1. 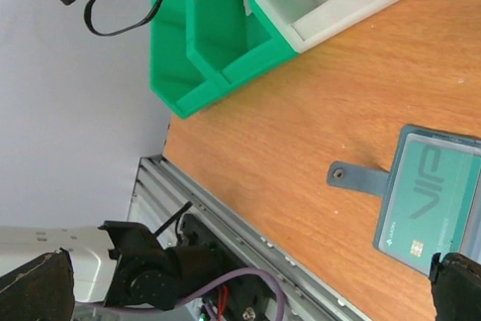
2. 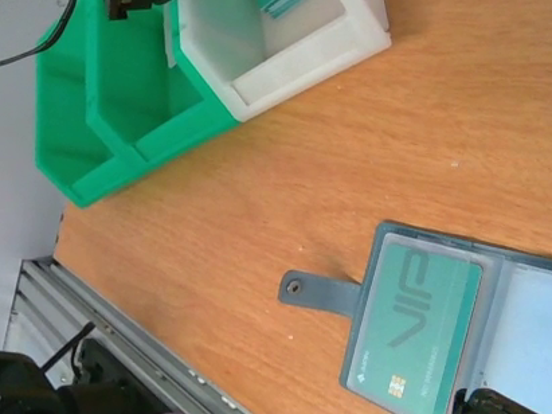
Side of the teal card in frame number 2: right.
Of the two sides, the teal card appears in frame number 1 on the right.
